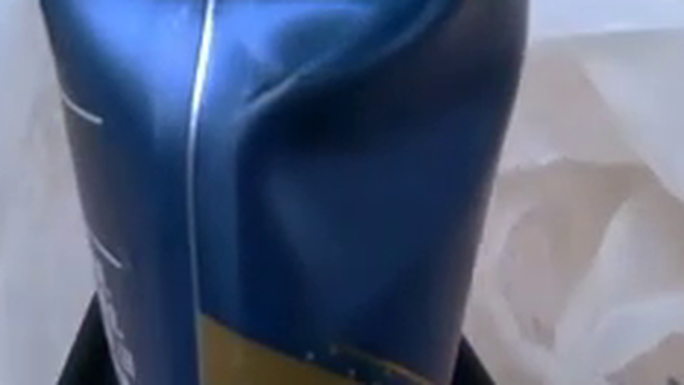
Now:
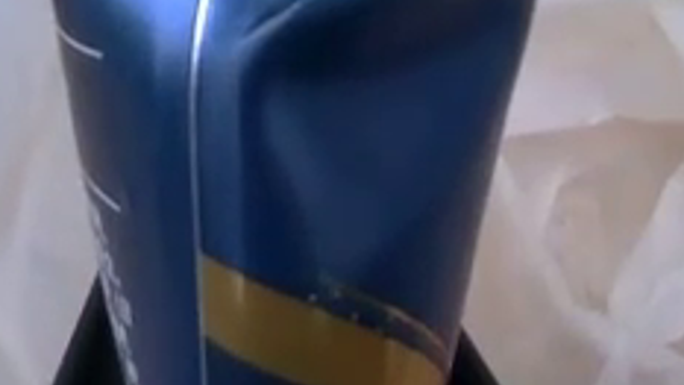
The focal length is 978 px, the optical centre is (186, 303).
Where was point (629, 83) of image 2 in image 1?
[566, 130]
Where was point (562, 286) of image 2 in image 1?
[509, 319]
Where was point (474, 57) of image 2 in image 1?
on the gripper
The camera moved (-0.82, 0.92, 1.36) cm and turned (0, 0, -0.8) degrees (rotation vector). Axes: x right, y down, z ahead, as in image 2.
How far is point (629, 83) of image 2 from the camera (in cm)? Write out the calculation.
Same point in image 1: (566, 130)
Lens distortion: small
Without the rotation = (566, 130) rotated by (0, 0, 0.8) degrees = (568, 135)
Parallax in x = 568 - 629 = -61 px
Pixels from centre = 568 - 186 = 382 px
Depth = (focal length * move right - pixels from centre * move ahead) / parallax = (978 * (-0.82) - 382 * 1.36) / (-61) = (-801.96 - 519.52) / (-61) = -1321.48 / (-61) = 21.7 cm
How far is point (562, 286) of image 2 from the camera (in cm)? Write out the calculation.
Same point in image 1: (509, 319)
Lens distortion: small
Without the rotation = (509, 319) rotated by (0, 0, 0.8) degrees = (509, 324)
Parallax in x = 509 - 562 = -53 px
Pixels from centre = 509 - 186 = 323 px
Depth = (focal length * move right - pixels from centre * move ahead) / parallax = (978 * (-0.82) - 323 * 1.36) / (-53) = (-801.96 - 439.28) / (-53) = -1241.24 / (-53) = 23.4 cm
